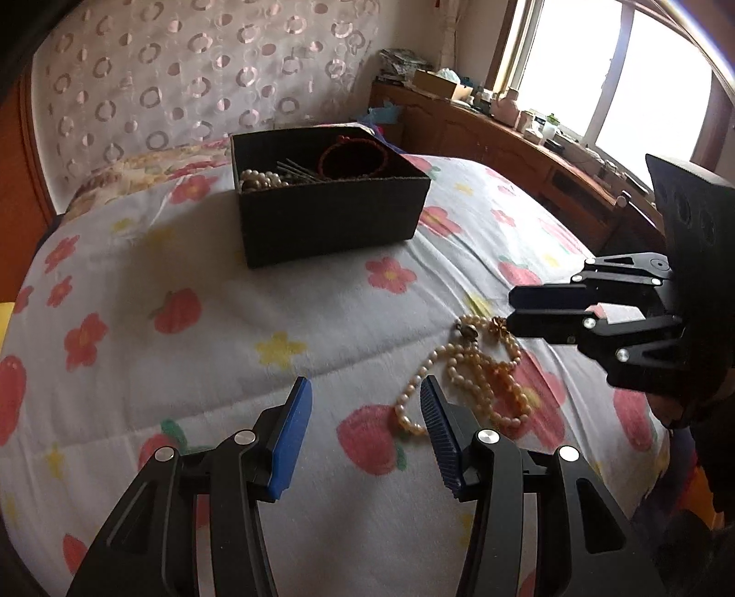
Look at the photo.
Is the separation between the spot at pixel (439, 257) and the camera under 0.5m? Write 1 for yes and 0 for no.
1
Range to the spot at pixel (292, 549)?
Close to 0.084m.
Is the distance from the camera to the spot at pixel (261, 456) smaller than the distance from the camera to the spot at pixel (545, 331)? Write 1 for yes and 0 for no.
1
